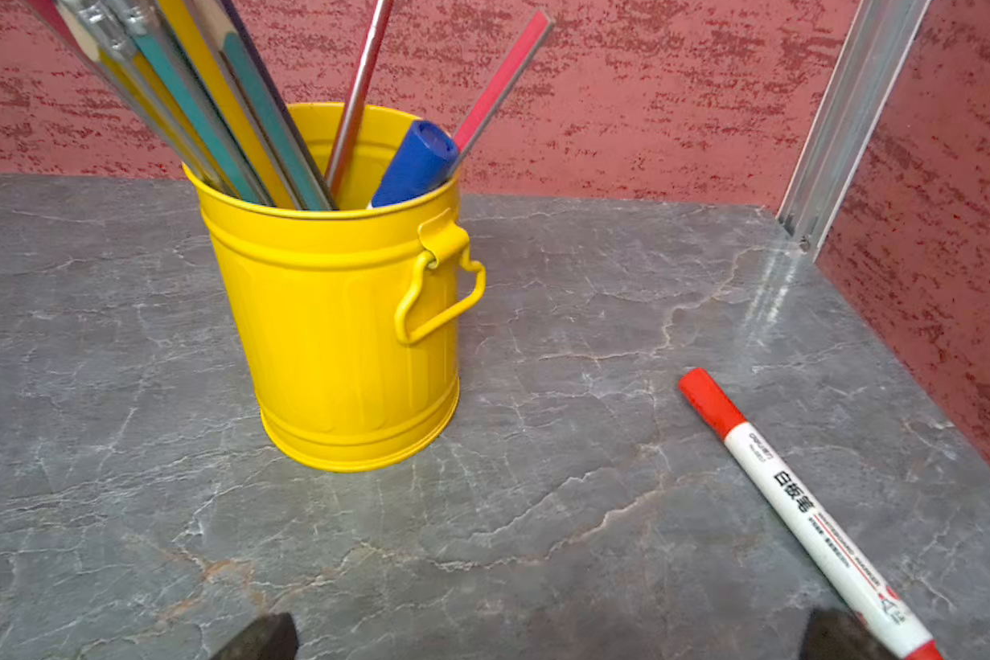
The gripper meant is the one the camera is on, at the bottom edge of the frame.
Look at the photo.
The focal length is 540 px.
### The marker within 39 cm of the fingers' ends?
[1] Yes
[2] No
1

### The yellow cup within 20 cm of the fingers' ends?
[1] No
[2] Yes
2

